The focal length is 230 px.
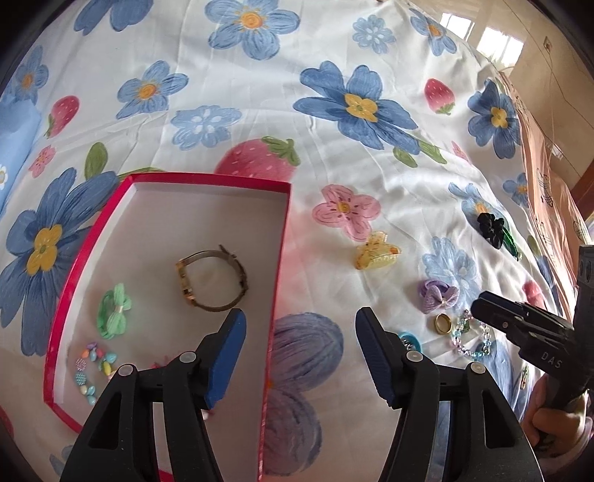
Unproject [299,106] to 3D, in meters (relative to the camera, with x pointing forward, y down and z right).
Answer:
(0.361, -0.274, -0.003)

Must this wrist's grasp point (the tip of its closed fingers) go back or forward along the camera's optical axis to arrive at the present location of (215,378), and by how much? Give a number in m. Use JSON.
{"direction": "back", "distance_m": 0.063}

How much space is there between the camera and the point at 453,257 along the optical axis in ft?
0.838

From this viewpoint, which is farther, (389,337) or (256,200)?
(256,200)

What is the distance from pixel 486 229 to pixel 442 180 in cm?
12.4

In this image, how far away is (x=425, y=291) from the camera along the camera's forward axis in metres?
0.210

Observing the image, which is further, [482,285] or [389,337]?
[482,285]

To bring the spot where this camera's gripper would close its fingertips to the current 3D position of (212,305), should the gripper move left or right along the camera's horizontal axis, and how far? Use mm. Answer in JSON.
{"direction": "left", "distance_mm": 74}

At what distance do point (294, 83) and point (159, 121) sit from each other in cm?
26.8

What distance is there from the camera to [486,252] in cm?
27.2

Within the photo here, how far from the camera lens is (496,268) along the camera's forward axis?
26.3 centimetres

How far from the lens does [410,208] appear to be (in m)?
0.279

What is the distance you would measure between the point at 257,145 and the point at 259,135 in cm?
2.4

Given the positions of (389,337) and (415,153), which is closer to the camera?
(389,337)

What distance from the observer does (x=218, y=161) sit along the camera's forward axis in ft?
0.919

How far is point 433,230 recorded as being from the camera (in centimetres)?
26.9

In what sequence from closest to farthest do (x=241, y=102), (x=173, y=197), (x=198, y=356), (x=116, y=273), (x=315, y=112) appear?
(x=198, y=356)
(x=116, y=273)
(x=173, y=197)
(x=241, y=102)
(x=315, y=112)

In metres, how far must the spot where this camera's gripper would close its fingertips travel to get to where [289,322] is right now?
0.056

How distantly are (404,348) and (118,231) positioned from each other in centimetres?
28.5

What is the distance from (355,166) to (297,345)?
0.246 meters

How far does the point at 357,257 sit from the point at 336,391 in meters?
0.131

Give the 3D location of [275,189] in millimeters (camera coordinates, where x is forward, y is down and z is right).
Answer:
(240, -70, -28)

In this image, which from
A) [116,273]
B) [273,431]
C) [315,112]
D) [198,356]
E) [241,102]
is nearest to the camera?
[198,356]

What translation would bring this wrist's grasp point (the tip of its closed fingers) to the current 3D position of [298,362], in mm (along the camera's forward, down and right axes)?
(32, 49, -2)

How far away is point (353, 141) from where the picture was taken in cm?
33.5

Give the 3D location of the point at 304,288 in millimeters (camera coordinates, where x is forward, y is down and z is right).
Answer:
(202, 31, 3)

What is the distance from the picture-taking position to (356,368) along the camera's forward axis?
165mm
